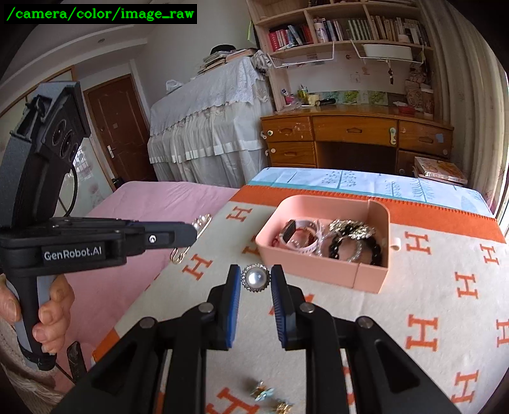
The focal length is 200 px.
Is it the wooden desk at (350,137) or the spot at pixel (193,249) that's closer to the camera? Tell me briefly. Looks like the spot at pixel (193,249).
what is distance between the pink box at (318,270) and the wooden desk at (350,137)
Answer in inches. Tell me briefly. ~37.9 inches
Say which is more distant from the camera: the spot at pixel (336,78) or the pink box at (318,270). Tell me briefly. Probably the spot at pixel (336,78).
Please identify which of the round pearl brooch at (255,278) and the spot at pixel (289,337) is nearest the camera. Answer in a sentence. The closer one is the spot at pixel (289,337).
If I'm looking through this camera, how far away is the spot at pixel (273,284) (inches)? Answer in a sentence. That's 4.3 inches.
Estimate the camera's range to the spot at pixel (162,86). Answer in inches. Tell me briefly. 79.3 inches, roughly.
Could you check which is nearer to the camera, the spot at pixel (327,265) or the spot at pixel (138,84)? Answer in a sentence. It's the spot at pixel (327,265).
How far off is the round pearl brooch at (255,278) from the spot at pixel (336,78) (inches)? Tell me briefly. 63.2 inches
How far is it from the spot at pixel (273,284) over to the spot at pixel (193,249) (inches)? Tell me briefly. Around 11.0 inches.
